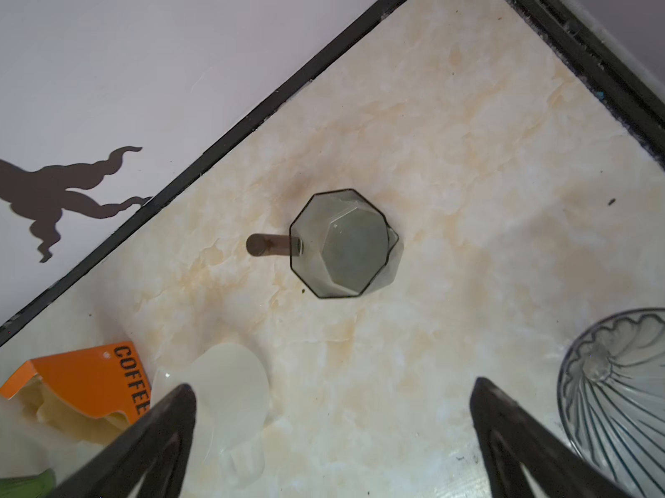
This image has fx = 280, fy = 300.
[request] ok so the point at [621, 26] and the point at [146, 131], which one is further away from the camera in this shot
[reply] The point at [146, 131]
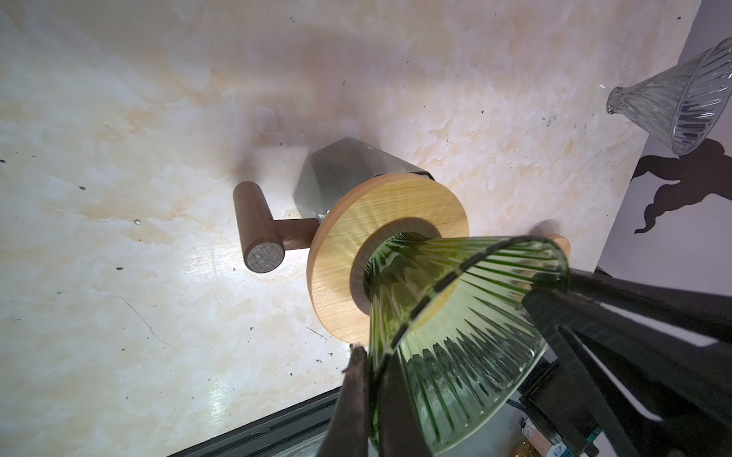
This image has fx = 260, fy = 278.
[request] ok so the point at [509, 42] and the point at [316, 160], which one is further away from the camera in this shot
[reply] The point at [509, 42]
